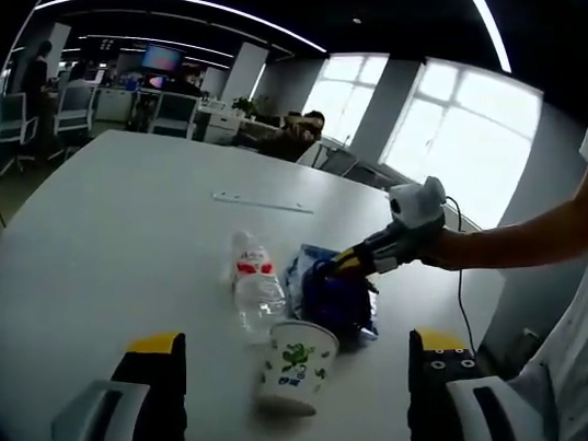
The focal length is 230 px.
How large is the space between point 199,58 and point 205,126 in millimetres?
3854

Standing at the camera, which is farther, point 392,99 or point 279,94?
point 279,94

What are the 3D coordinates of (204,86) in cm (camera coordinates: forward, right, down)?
(507.4, -238.3, -358.2)

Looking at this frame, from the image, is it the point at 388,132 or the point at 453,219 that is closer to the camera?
the point at 453,219

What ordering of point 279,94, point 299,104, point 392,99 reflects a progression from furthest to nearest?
point 279,94
point 299,104
point 392,99

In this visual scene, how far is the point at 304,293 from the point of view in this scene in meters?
0.318

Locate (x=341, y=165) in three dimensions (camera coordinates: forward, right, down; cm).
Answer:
(163.1, 34.1, -40.2)

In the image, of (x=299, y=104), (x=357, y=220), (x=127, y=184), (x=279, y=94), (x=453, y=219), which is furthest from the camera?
(x=279, y=94)

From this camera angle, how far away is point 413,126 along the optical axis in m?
2.542

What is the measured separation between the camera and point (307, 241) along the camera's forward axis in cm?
50.2

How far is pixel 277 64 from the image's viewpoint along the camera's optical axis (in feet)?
18.686

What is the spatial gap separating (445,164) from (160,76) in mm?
3812

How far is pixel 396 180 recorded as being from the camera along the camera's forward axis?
266.6cm

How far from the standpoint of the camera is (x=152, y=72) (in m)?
2.238

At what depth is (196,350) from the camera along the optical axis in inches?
7.70

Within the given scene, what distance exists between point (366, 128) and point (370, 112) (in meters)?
0.280

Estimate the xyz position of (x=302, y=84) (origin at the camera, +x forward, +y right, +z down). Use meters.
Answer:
(4.682, 0.190, -3.146)

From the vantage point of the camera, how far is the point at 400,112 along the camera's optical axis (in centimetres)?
263.6

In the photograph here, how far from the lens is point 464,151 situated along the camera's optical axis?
1969 mm

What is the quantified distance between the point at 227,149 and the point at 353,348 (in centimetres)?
97.9

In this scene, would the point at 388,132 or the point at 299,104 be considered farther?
the point at 299,104

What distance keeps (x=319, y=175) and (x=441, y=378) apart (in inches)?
47.83

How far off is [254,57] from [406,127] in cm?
451.7
